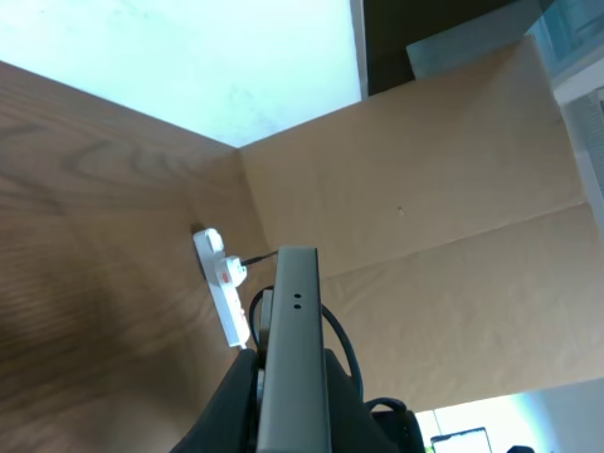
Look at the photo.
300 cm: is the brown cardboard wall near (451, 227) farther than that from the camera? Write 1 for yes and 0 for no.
0
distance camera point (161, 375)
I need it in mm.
495
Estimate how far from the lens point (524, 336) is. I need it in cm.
99.9
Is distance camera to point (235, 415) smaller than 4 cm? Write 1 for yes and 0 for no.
0
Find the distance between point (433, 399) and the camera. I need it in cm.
105.3
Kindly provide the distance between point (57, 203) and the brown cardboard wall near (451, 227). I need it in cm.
86.3
